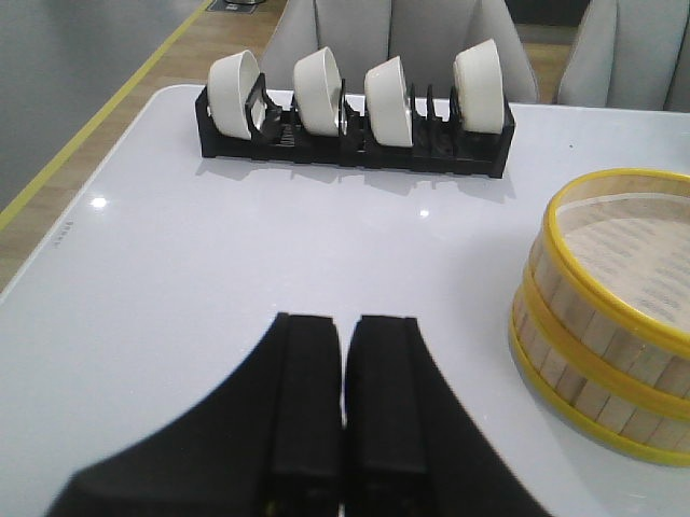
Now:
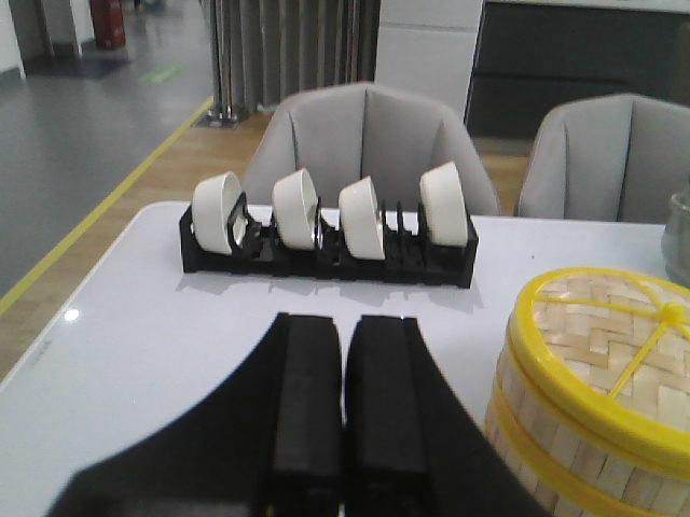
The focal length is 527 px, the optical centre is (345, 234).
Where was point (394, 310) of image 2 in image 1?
[420, 200]
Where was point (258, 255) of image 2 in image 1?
[279, 141]
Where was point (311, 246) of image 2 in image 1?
[334, 131]
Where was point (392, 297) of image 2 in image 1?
[419, 186]
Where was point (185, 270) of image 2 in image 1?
[204, 155]
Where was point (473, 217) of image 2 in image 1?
[510, 102]
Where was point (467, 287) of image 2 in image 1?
[499, 176]
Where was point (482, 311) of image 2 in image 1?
[514, 202]
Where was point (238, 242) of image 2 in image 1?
[258, 127]
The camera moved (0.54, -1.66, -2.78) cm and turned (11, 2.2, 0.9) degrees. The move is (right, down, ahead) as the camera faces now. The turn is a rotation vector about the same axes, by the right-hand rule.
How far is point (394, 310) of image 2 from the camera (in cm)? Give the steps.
In image 1: (420, 200)
Lens distortion: small
With the camera's turn undone = (420, 200) rotated by (-11, -2.2, -0.9) degrees = (400, 300)
Parallax in y = 300 − 310 = -10 px
Pixels from centre = 300 − 234 = 66 px
Depth = (focal length × move down − pixels from centre × move ahead) / parallax = (527 × (-1.66) − 66 × (-2.78)) / (-10) = (-874.82 − (-183.48)) / (-10) = -691.34 / (-10) = 69.1 cm
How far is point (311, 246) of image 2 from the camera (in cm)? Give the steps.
In image 1: (334, 131)
Lens distortion: small
With the camera's turn undone = (334, 131) rotated by (-11, -2.2, -0.9) degrees = (313, 234)
Parallax in y = 234 − 246 = -12 px
Pixels from centre = 234 − 234 = 0 px
Depth = (focal length × move down − pixels from centre × move ahead) / parallax = (527 × (-1.66) − 0 × (-2.78)) / (-12) = (-874.82 − 0) / (-12) = -874.82 / (-12) = 72.9 cm
